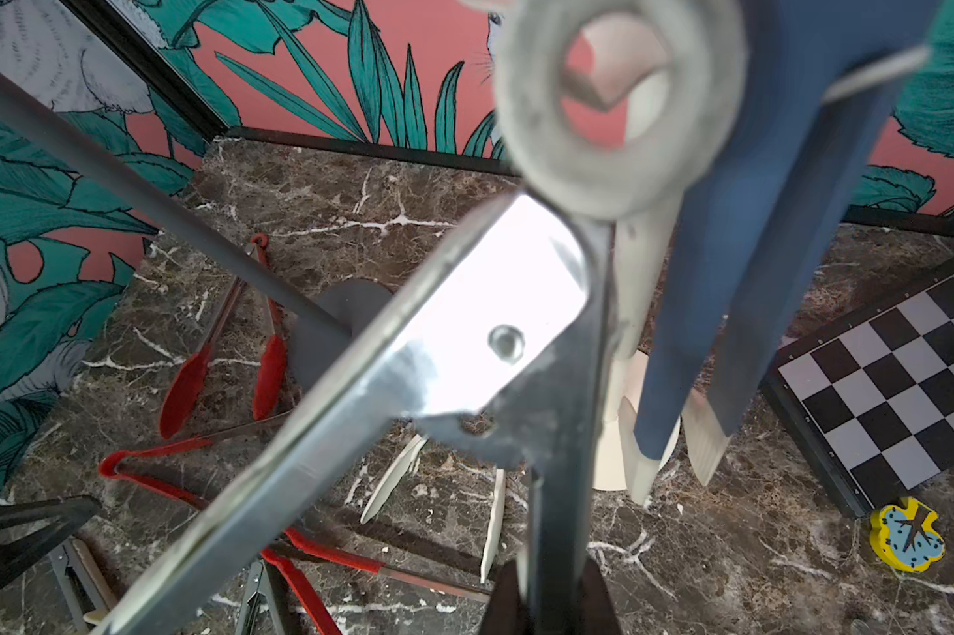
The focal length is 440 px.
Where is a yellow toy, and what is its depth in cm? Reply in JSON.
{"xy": [907, 543], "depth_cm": 36.4}
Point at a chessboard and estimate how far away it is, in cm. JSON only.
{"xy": [894, 394], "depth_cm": 39.3}
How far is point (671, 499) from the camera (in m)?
0.413
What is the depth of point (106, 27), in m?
0.551
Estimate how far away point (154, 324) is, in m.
0.563
